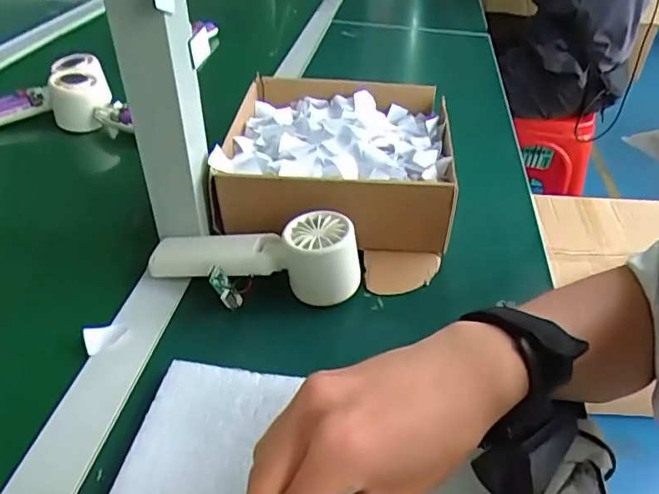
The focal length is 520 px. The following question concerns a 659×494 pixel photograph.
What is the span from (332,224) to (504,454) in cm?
20.2

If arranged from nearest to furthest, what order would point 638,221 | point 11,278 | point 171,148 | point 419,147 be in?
point 171,148 → point 419,147 → point 11,278 → point 638,221

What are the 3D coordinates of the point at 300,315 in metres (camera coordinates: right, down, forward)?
(-0.023, 0.054, 0.409)

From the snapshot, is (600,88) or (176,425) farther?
(600,88)

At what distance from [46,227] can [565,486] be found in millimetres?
519

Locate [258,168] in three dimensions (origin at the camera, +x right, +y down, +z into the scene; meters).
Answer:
(-0.059, -0.066, 0.440)

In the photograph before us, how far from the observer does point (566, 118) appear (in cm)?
138.5

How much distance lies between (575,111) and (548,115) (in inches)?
2.70

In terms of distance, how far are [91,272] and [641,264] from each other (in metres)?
0.504

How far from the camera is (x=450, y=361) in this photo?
0.247 meters

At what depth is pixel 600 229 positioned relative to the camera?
4.103 feet

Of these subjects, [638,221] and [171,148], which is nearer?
[171,148]

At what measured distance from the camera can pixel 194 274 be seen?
0.415m

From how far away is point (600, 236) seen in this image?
4.124ft

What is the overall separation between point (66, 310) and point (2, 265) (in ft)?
0.257

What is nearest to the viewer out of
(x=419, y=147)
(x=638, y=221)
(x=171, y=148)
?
(x=171, y=148)

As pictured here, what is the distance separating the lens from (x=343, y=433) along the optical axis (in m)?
0.205

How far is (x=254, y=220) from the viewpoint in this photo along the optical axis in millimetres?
450

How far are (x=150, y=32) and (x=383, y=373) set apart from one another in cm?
26.1

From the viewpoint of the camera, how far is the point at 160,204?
0.433 metres

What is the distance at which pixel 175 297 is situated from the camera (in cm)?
41.1

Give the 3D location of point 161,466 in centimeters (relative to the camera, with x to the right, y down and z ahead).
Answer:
(-9.6, 12.5, 30.1)

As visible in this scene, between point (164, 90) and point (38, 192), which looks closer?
point (164, 90)
